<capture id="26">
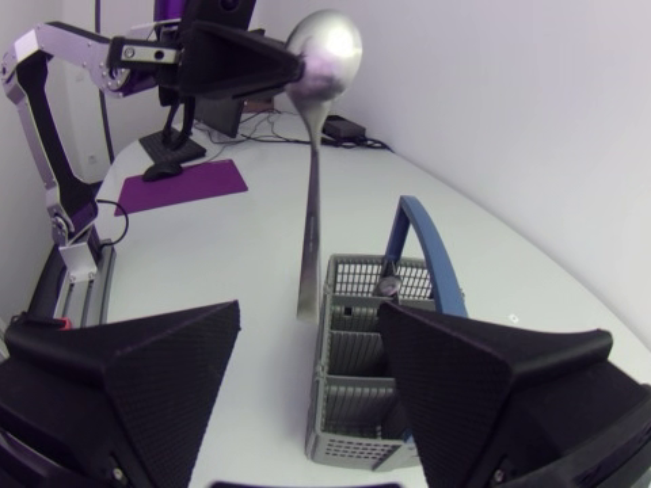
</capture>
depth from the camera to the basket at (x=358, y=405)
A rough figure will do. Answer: 265 mm
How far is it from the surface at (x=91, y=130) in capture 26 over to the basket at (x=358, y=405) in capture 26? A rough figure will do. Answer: 3088 mm
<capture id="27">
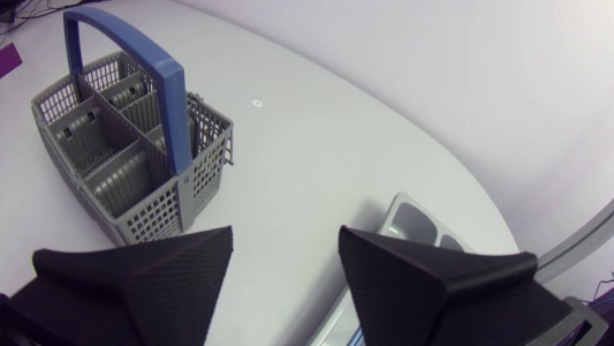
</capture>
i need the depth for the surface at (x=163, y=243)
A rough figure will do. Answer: 71 mm
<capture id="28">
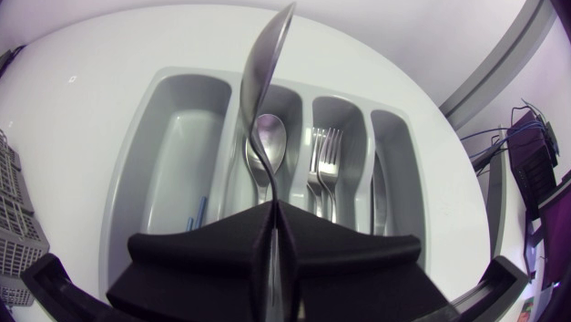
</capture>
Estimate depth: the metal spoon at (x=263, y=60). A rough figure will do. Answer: 60 mm
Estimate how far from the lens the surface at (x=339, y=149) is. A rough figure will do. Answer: 218 mm
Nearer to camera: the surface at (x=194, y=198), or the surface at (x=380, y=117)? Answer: the surface at (x=194, y=198)
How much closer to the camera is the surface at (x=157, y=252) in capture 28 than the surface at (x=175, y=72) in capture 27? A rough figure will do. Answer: 94 mm
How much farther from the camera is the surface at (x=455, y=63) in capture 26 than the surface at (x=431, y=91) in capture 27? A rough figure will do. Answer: 133 mm
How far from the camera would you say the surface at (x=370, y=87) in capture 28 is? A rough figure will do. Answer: 312 mm
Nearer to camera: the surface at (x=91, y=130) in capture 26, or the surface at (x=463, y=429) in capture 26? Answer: the surface at (x=463, y=429) in capture 26
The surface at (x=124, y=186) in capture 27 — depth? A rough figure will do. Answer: 207 mm
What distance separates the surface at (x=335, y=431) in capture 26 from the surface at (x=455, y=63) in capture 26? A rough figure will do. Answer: 899 mm
